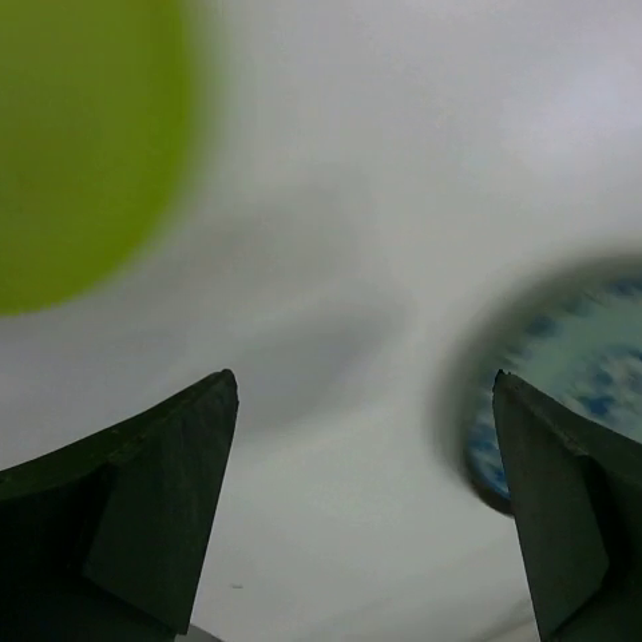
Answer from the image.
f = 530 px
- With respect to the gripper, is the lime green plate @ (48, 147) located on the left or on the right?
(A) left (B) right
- (A)
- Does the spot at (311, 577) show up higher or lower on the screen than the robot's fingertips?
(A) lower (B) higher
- (A)
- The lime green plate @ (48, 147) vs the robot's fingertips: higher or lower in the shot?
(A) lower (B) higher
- (B)
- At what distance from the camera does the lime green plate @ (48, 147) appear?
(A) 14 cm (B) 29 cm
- (A)
